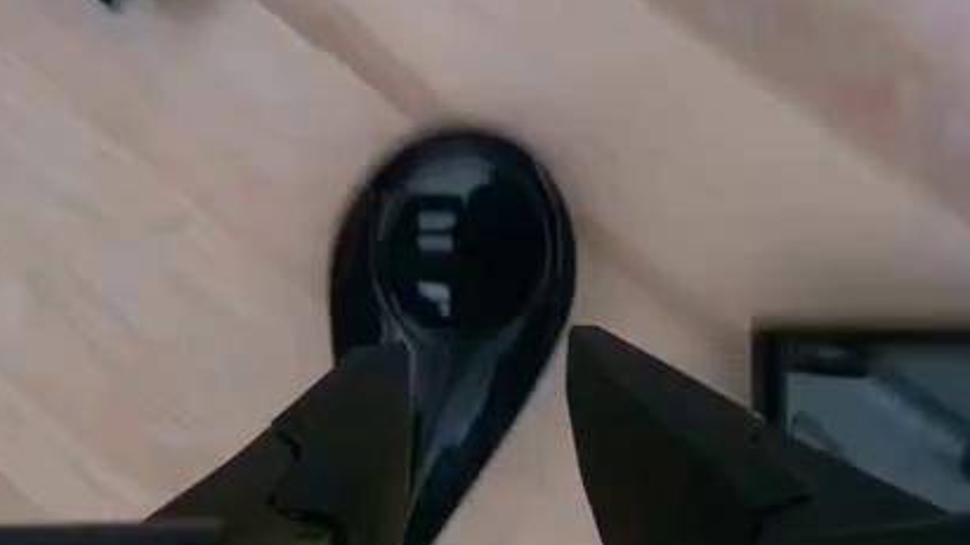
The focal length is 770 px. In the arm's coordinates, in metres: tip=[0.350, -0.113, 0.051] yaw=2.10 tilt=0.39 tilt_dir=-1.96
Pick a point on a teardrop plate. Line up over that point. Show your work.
Teardrop plate: pixel (451, 263)
Spot straight below the gripper: (517, 306)
Error right in the picture ≈ -0.014 m
Error up in the picture ≈ 0.008 m
Picture right, in the arm's axes = (cos(yaw), sin(yaw)) = (cos(2.10), sin(2.10)) = (-0.505, 0.863)
Picture up, in the arm's axes = (-sin(yaw), cos(yaw)) = (-0.863, -0.505)
Move = error right × picture right + error up × picture up = -0.014 × (-0.505, 0.863) + 0.008 × (-0.863, -0.505) = (0.000, -0.016) m
New position = tip + move = (0.350, -0.113) + (0.000, -0.016) = (0.350, -0.129) m
Distance to move = √(0.000² + (-0.016)²) = 0.016 m
Already lined up (within 0.02 m)? 0.016 < 0.02, so yes
